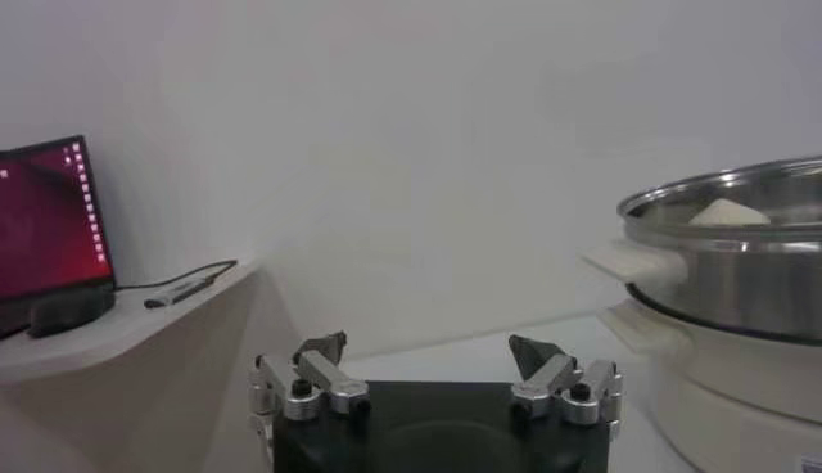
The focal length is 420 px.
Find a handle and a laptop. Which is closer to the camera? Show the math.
Handle: at (640, 265), depth ~ 31.1 cm
Laptop: at (55, 258), depth ~ 69.7 cm
Comparison: 31.1 < 69.7
Answer: handle
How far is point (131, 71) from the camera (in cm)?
66.9
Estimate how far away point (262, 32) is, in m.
0.65
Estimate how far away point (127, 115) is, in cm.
68.3
